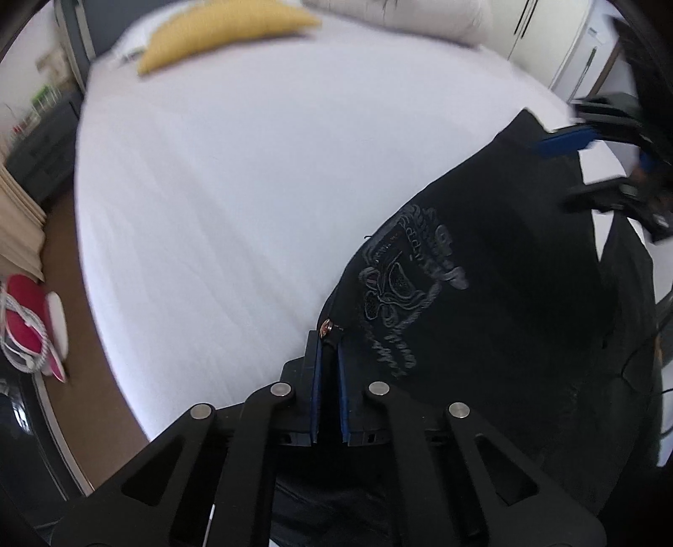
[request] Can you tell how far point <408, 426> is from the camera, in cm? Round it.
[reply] 6 centimeters, roughly.
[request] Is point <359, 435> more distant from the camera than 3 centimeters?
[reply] yes
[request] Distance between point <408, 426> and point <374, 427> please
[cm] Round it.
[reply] I get 1 centimeter.
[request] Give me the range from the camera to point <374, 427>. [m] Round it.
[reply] Around 0.06 meters.
